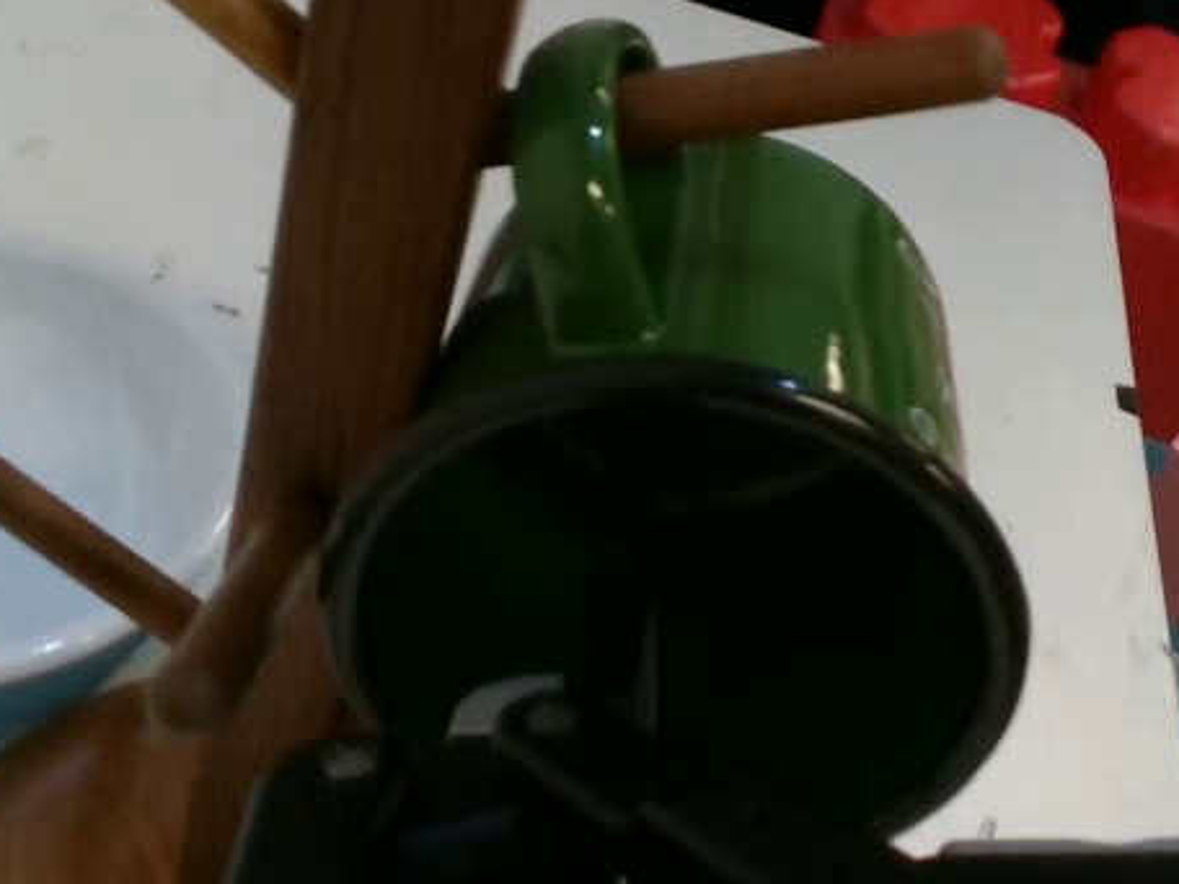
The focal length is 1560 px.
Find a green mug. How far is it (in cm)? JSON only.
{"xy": [751, 401], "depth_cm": 18.1}
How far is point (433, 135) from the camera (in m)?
0.185
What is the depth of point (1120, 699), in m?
0.512
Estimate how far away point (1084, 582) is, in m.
0.547
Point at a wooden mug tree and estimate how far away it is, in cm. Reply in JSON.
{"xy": [96, 831], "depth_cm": 37.3}
